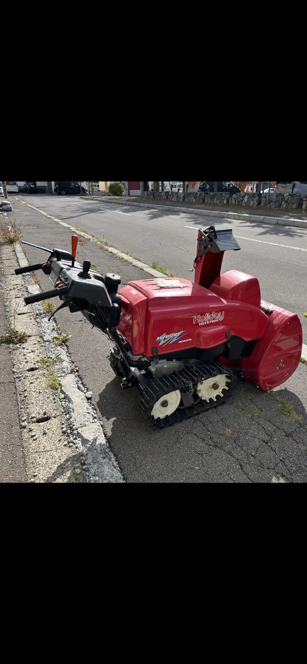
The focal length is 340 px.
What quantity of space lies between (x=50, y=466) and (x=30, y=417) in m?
0.65

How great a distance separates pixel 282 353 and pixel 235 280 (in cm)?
83

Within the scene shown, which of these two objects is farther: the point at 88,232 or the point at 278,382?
the point at 88,232

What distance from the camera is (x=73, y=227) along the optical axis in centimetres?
1317

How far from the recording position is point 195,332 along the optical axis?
2639mm

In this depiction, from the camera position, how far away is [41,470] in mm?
2385

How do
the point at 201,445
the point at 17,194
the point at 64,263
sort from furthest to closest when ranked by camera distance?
the point at 17,194, the point at 201,445, the point at 64,263

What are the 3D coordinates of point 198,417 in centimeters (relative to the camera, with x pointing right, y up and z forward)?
(38, -73, 292)

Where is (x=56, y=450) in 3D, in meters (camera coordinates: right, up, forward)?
(-0.73, -0.89, 2.56)

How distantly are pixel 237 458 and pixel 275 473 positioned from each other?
274mm

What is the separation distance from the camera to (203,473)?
7.78 ft

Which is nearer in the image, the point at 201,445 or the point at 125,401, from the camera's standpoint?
the point at 201,445

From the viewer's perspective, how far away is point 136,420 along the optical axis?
113 inches

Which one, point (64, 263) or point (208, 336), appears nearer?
point (64, 263)

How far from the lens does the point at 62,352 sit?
155 inches

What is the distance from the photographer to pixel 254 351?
3.13 m

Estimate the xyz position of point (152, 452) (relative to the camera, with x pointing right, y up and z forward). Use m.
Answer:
(0.00, -0.90, 2.55)

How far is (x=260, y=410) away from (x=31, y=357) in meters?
2.50

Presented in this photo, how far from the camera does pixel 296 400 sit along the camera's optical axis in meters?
3.16

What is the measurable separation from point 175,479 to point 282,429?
1.04 m

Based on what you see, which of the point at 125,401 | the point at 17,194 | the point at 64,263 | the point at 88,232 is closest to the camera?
the point at 64,263

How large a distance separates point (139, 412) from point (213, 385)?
0.68m

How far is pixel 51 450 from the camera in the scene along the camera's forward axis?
2.56 meters
